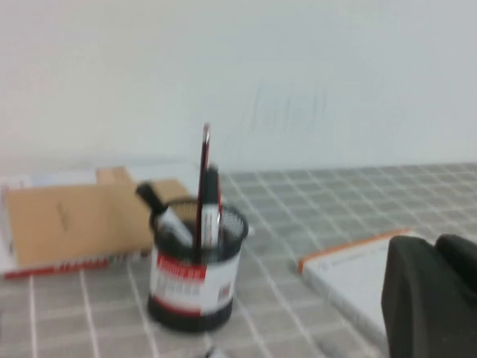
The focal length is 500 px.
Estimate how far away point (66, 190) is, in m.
0.607
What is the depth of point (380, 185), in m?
0.803
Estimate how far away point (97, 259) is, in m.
0.514
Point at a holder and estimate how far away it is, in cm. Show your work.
Position in the image: (194, 279)
Endpoints: (151, 267), (237, 269)
Size in the image = √((237 − 151)² + (269 − 267)²) = 86 px
Physical size ≈ 7.8 cm
Distance from the camera = focal length × physical size / size in the image = 500 × 7.8 / 86 = 45.3 cm
